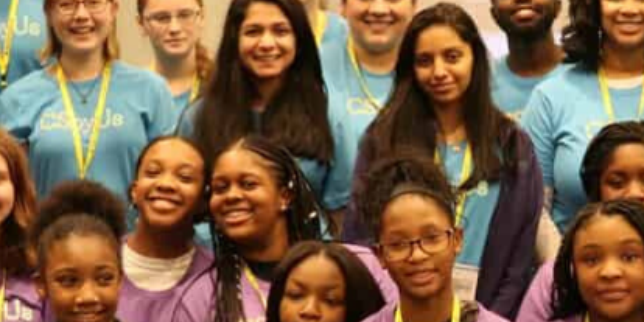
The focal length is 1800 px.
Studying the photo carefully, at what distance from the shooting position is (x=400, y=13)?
522 cm

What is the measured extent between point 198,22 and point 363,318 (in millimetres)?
1840

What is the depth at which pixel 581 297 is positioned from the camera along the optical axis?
3809 millimetres

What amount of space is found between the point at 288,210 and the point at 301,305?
1.65ft

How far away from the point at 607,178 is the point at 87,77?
166 cm

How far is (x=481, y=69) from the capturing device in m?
4.54

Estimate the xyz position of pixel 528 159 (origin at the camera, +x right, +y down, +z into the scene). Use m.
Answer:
(0.51, 0.00, 4.49)

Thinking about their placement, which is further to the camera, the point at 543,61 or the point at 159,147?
the point at 543,61

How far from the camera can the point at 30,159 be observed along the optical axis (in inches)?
199

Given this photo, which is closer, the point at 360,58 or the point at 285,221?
the point at 285,221

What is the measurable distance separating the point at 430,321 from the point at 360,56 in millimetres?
1694

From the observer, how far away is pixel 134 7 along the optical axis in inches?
310

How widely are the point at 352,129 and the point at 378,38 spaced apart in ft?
1.27

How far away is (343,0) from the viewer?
5.57 m

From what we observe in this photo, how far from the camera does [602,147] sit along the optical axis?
4.22 metres

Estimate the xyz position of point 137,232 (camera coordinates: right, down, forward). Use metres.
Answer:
(-0.44, 0.17, 4.39)

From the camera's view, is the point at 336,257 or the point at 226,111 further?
the point at 226,111

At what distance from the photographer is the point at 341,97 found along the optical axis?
5.22 metres

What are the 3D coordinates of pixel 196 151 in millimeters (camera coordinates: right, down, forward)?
(-299, -22, 4362)

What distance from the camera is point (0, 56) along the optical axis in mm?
5541

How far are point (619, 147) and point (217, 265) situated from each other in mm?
980
